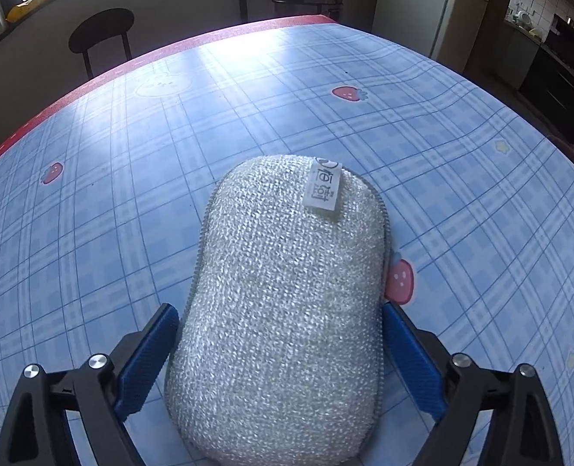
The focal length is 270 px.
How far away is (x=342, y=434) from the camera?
72 mm

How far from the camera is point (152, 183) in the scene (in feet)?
0.480

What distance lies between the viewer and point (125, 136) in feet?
0.557

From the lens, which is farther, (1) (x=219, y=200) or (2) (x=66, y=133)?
(2) (x=66, y=133)

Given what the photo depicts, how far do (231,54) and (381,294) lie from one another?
10.46 inches

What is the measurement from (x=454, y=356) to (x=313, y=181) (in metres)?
0.090

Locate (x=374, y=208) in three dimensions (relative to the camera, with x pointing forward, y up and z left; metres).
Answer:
(0.119, 0.012, -0.041)

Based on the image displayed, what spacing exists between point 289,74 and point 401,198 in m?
0.150

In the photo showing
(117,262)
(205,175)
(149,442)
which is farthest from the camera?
(205,175)

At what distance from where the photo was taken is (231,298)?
95 mm

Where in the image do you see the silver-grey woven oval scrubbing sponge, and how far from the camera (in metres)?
(280, 317), 0.091 metres

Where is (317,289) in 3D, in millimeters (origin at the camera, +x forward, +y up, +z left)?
(97, -21, -11)

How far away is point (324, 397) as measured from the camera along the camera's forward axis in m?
0.078

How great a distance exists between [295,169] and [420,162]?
9.5 cm

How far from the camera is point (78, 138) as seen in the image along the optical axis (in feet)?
0.571

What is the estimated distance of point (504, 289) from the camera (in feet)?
0.379

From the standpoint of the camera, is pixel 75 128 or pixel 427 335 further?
pixel 75 128

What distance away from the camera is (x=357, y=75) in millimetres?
208
